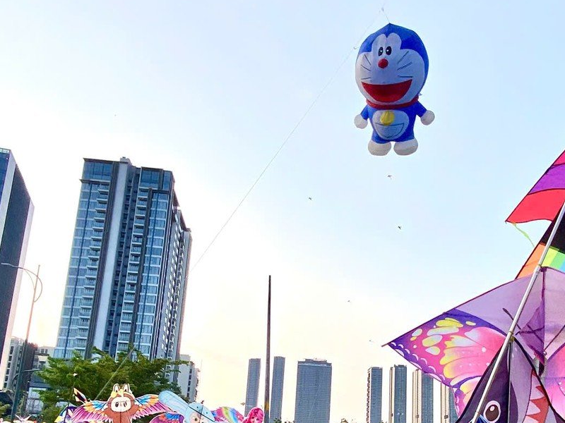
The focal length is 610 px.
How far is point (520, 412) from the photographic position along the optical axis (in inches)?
135

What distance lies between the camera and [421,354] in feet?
12.6

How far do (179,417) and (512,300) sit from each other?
486cm

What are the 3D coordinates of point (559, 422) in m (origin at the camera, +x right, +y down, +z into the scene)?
(1.54, 1.18, 3.17)

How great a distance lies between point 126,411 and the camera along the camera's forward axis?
628cm

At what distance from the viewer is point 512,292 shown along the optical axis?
345 cm

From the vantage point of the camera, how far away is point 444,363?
154 inches

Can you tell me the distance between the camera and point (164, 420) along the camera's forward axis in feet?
27.0

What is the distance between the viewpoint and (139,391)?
33.5 m

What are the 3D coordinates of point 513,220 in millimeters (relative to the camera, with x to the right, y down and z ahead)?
(1767, 105, 4649)

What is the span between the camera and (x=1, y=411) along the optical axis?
157 ft

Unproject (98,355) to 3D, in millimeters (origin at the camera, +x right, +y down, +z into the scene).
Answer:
(-12088, 9883, 40274)

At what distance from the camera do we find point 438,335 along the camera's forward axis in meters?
3.73
